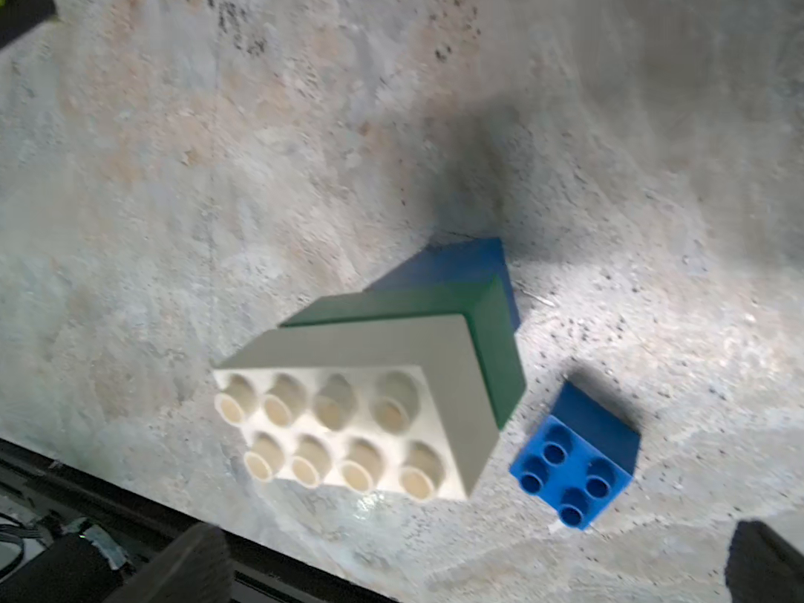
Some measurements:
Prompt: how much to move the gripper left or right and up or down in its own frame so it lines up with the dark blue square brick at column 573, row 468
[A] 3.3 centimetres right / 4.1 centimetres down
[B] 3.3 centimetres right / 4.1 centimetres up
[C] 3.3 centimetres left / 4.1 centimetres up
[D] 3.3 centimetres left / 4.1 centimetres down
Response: [A] 3.3 centimetres right / 4.1 centimetres down

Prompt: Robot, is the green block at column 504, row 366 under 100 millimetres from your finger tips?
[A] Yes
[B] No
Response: [A] Yes

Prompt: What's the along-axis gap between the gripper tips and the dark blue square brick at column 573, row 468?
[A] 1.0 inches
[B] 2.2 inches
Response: [B] 2.2 inches

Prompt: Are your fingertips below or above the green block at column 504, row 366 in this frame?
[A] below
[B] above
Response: [A] below

